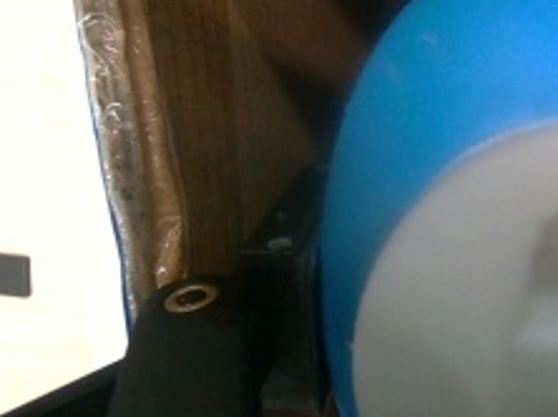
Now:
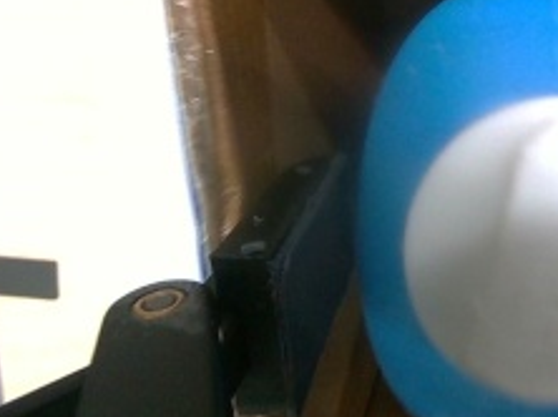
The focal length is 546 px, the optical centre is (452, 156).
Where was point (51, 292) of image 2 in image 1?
[24, 289]
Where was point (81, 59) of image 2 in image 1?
[57, 41]
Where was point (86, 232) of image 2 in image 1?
[62, 227]
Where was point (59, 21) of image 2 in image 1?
out of view
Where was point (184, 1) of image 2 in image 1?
out of view
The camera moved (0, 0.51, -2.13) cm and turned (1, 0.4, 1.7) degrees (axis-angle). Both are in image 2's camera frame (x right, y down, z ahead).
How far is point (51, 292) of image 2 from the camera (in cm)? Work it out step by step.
Match in image 1: (24, 289)
Lens distortion: too large to triangulate
Depth ≈ 29.2 cm
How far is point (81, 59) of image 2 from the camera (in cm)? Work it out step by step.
Match in image 1: (57, 41)
Lens distortion: small
With the camera's turn undone = (57, 41) rotated by (-1, -0.4, -1.7) degrees = (49, 62)
Disparity in x = 49 - 81 = -32 px
Pixels from centre = 49 - 452 = -403 px
Depth = (focal length * move right - pixels from centre * move ahead) / disparity = (546 * 0 - (-403) * (-2.13)) / (-32) = (0 - 858.39) / (-32) = -858.39 / (-32) = 26.8 cm
